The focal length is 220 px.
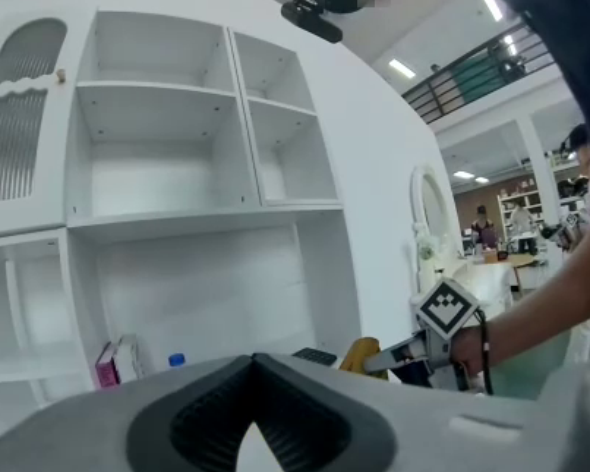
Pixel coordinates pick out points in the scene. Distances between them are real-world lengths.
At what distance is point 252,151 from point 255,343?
627mm

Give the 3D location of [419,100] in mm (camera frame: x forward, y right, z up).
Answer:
(3739, 2436, 2565)

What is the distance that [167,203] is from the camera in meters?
0.594

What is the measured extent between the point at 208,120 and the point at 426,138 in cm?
208.1

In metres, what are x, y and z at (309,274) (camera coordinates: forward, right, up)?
(0.843, 0.058, -0.148)

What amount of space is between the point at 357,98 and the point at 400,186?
2.009 feet

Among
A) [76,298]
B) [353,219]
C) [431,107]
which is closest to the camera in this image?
[76,298]

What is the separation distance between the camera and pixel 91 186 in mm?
455

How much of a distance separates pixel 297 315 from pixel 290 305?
5.5 centimetres

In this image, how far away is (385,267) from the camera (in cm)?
116.1

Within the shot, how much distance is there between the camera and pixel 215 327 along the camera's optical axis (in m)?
0.653

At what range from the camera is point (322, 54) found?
3.948 feet

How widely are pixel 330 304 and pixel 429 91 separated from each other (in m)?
4.698

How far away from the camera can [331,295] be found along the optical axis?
76.2 centimetres

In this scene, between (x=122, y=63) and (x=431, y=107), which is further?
(x=431, y=107)

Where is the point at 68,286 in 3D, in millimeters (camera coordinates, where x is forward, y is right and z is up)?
(243, -370, -80)

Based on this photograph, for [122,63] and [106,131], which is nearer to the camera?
[106,131]

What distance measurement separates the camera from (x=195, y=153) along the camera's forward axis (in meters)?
0.668

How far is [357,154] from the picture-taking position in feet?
3.802

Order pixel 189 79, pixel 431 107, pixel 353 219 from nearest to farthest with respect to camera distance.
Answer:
pixel 189 79
pixel 353 219
pixel 431 107

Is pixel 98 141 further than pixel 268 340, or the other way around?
pixel 268 340

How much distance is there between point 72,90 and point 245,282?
72.0cm

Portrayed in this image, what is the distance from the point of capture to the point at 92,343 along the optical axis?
0.289 m
